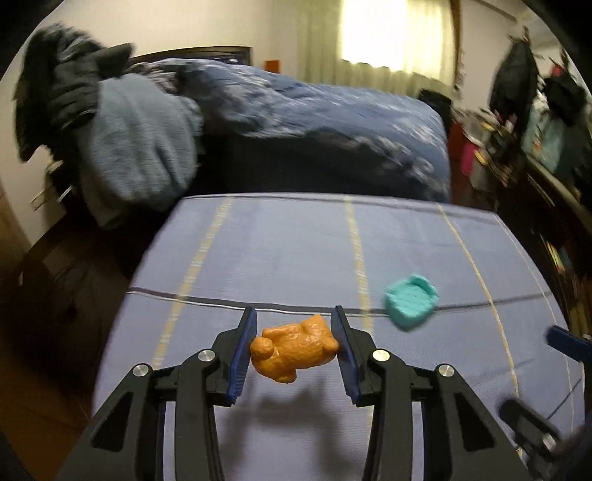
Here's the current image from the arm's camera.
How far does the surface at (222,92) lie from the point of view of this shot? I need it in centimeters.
46.0

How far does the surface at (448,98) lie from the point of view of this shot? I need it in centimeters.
162.4

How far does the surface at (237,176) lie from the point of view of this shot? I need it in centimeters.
58.2

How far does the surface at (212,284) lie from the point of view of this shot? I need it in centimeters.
19.4

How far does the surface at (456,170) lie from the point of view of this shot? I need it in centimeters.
179.8

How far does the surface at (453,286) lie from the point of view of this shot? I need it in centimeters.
19.2

